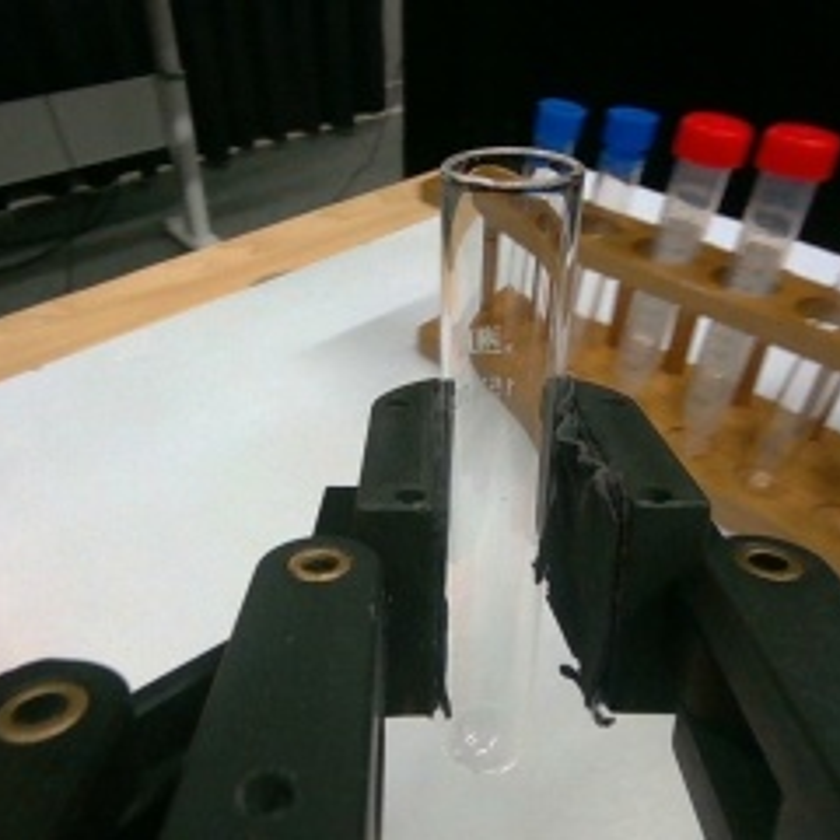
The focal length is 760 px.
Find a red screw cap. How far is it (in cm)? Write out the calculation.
Location: (712, 138)
Edges: (673, 140), (750, 140)
Size in pixels = 750 - 673 = 77 px
Physical size ~ 2.3 cm
Distance = focal length * physical size / size in pixels = 760 * 2.3 / 77 = 22.7 cm
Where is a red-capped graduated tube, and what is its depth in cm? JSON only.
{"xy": [799, 148], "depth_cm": 22.1}
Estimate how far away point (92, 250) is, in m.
1.798
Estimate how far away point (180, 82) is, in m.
1.579
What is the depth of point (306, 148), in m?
2.366
